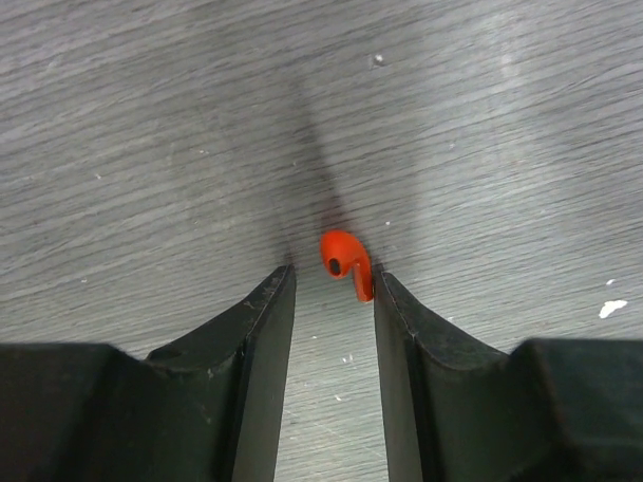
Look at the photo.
The range from the camera to the orange stemmed earbud at (343, 254) is 14.1 centimeters.
For the fingers to line up with the orange stemmed earbud at (343, 254), the hand should shift 0.4 centimeters to the right.
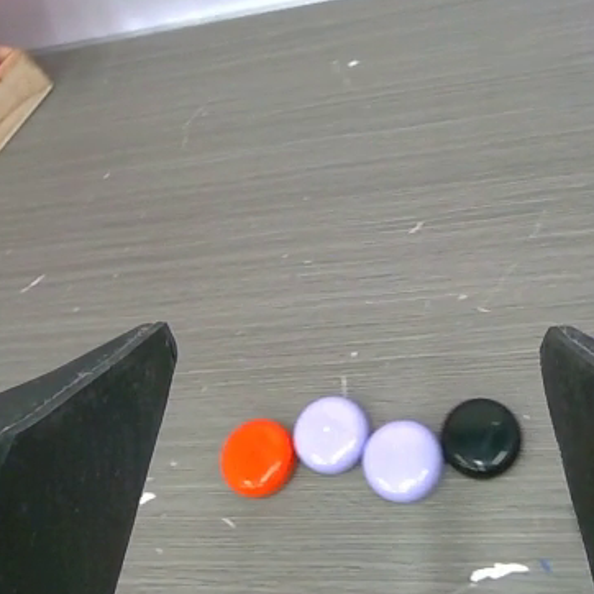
The range from the camera to the lilac disc at (402, 452) is 39.1 centimeters.
For the fingers to line up with the lilac disc at (402, 452), the hand should shift 2.6 centimeters to the right.
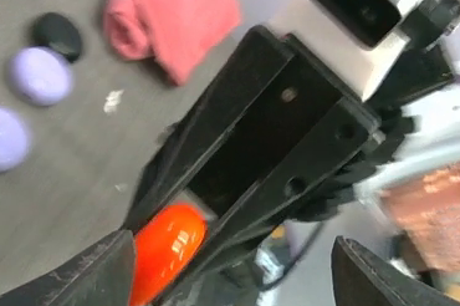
The range from the camera to the pink cloth at (172, 8) is 53.0 centimeters.
For the fingers to line up with the pink cloth at (172, 8), the hand should shift 7.1 centimeters to the left.
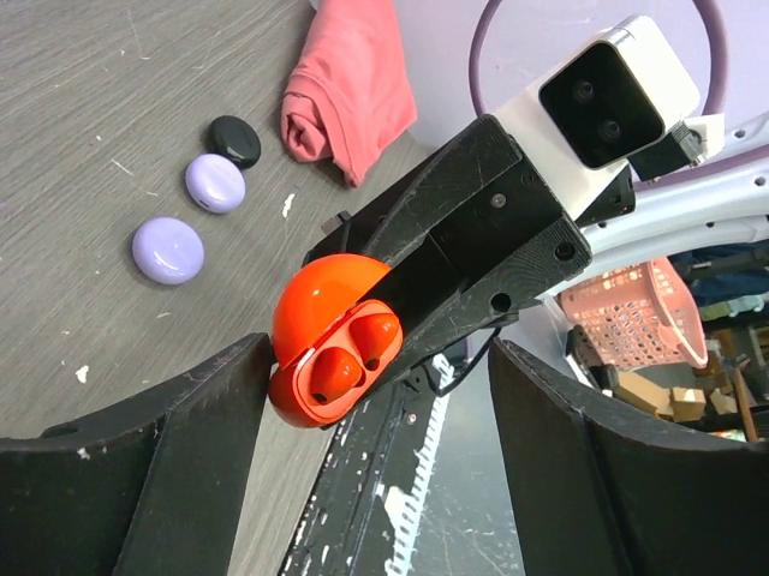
The range from the camera to the pink cloth at (349, 101) is 50.0 centimeters.
For the fingers to line up with the black puck at (233, 138), the hand should shift 12.9 centimeters to the left.
